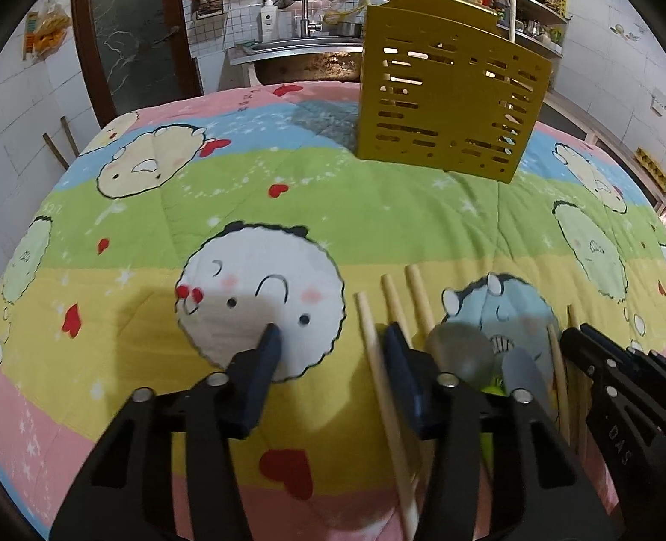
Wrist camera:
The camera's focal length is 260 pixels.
Comparing how far the slotted yellow utensil holder at (447, 99) and the chopstick at (376, 365) are from the camera, the nearer is the chopstick.
The estimated depth of the metal spoon at (457, 350) from the camera is 0.111m.
The sink counter at (297, 48) lies at a distance from the chopstick at (376, 365) of about 0.949m.
The distance from the camera to pixel (362, 323) is 0.125m.
Checking pixel (238, 142) against the sink counter at (297, 48), the one with less depth is pixel (238, 142).
Out of pixel (252, 486) and pixel (226, 353), closest to the camera is pixel (252, 486).
The z-distance from the camera to pixel (420, 134) is 0.181m.
Between the slotted yellow utensil holder at (447, 99) and pixel (262, 82), the distance is 0.916m.
